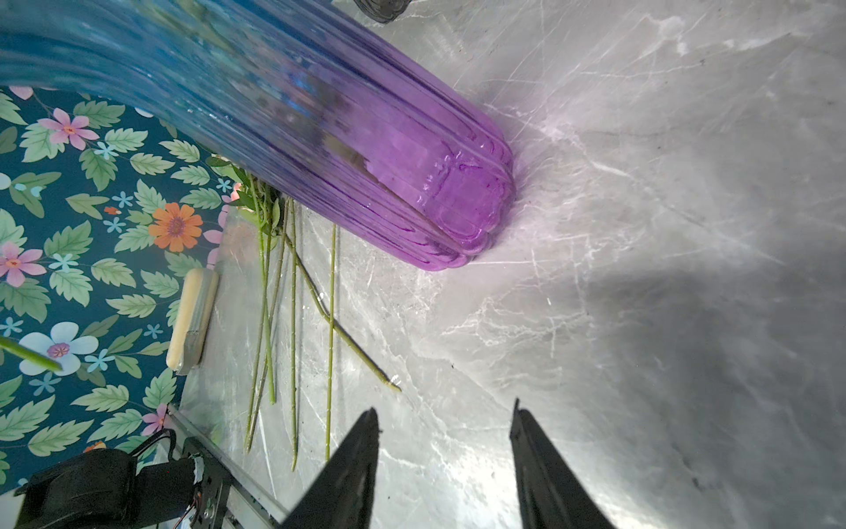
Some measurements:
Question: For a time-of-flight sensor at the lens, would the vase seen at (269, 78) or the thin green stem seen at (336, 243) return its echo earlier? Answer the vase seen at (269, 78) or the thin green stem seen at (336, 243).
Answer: The vase

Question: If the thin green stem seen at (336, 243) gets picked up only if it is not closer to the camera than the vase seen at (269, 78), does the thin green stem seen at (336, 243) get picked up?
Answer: Yes

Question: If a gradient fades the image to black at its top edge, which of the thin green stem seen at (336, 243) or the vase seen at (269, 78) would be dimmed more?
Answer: The vase

